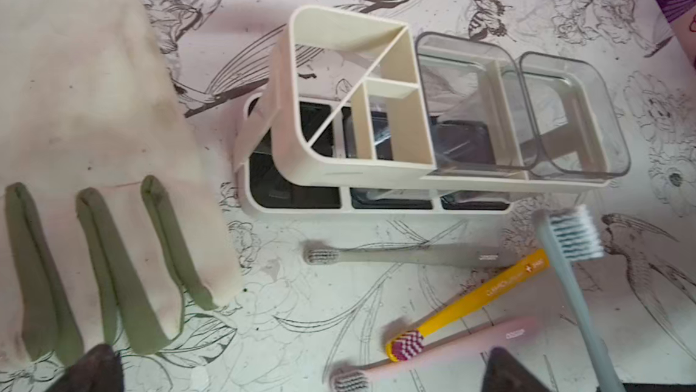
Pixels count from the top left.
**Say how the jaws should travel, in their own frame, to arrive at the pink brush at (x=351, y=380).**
right: 3.1 cm / down: 15.8 cm / forward: 10.5 cm

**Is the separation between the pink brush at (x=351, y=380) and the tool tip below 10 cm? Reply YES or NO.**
NO

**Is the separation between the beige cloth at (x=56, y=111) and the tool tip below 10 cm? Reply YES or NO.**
NO

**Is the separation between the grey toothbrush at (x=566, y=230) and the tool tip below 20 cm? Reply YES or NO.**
YES

